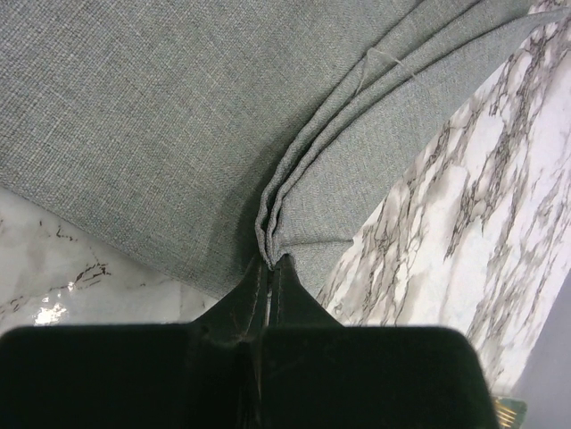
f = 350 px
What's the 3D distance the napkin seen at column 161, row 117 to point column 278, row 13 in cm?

around 7.0 centimeters

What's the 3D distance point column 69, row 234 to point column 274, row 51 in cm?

around 11.6 centimeters

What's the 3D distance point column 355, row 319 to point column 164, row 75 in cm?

around 19.6 centimeters

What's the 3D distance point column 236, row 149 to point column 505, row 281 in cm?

around 35.3 centimeters

